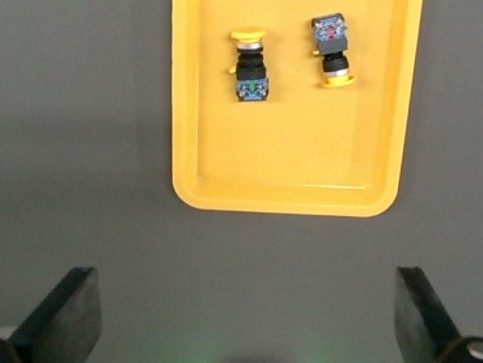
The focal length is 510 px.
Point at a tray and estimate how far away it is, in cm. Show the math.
Location: (312, 150)
Opposite edges: (172, 58), (413, 70)
Size in pixels = √((413 − 172)² + (70 − 58)²) = 241 px
Physical size ≈ 26.5 cm
Distance = focal length × physical size ÷ size in pixels = 510 × 26.5 ÷ 241 = 56.1 cm
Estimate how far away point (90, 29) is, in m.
0.575
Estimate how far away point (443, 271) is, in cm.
65.7
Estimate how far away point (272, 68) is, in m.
0.585
